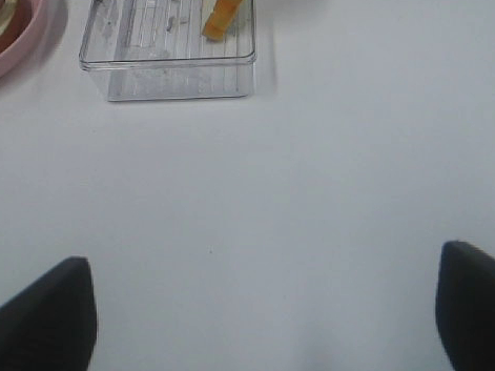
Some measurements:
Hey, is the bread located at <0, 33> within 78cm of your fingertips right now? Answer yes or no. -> Yes
